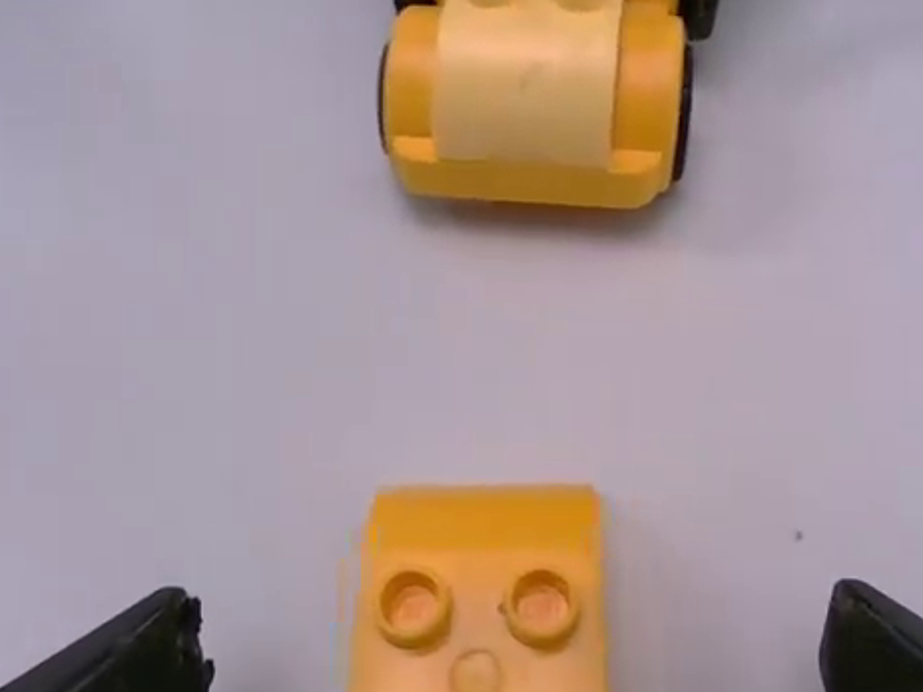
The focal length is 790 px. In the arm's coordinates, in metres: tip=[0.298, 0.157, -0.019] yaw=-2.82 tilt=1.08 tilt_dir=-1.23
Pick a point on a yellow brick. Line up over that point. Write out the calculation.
Yellow brick: pixel (475, 679)
Going straight down, the gripper lands at: (512, 630)
Offset right in the picture ≈ -0.004 m
Offset up in the picture ≈ -0.006 m
Picture right, in the arm's axes = (cos(yaw), sin(yaw)) = (cos(-2.82), sin(-2.82)) = (-0.949, -0.316)
Picture up, in the arm's axes = (-sin(yaw), cos(yaw)) = (0.316, -0.949)
Move = offset right × picture right + offset up × picture up = -0.004 × (-0.949, -0.316) + (-0.006) × (0.316, -0.949) = (0.002, 0.007) m
Target = tip + move = (0.298, 0.157) + (0.002, 0.007) = (0.300, 0.164) m
Length of the move = √(0.002² + 0.007²) = 0.007 m
Lined up to begin with (within 0.02 m)? 0.007 < 0.02, so yes
